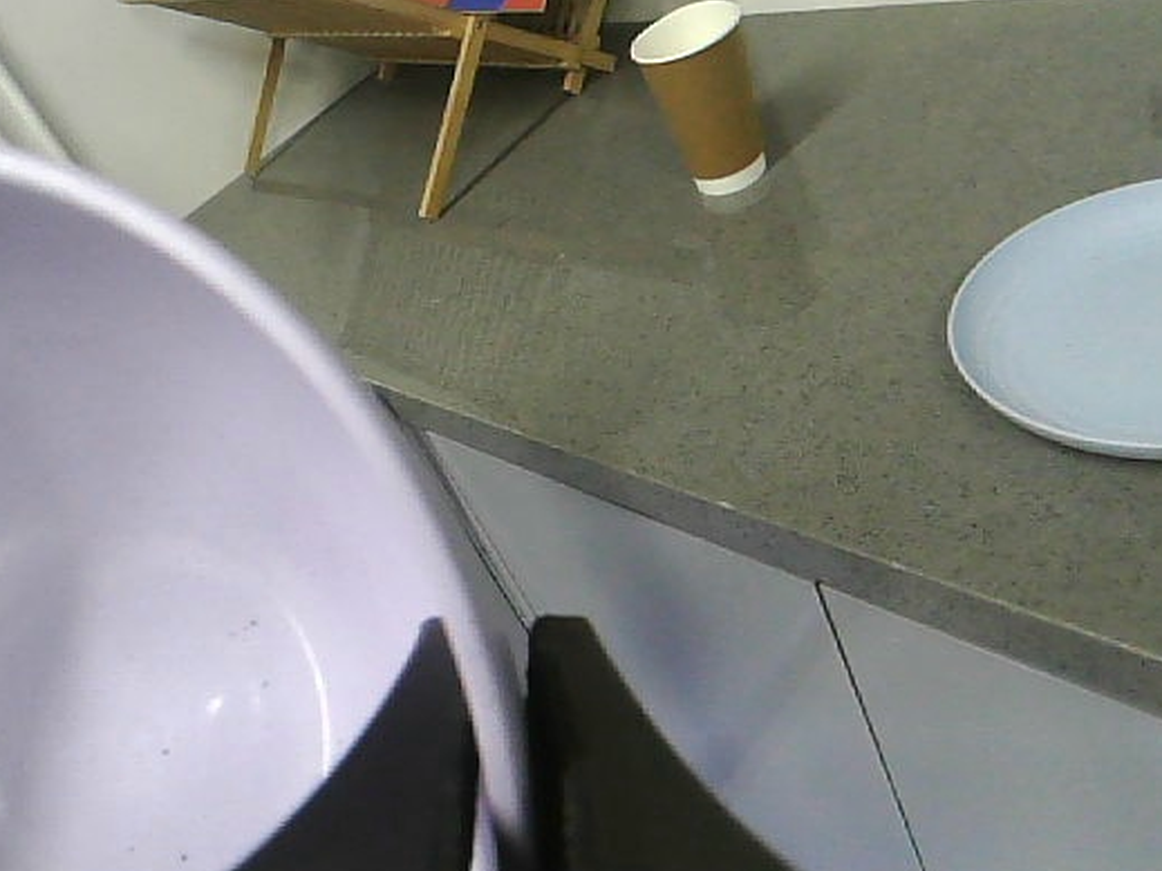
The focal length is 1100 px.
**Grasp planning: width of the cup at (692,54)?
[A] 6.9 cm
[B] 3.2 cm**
[A] 6.9 cm

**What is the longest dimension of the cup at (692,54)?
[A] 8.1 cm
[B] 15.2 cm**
[B] 15.2 cm

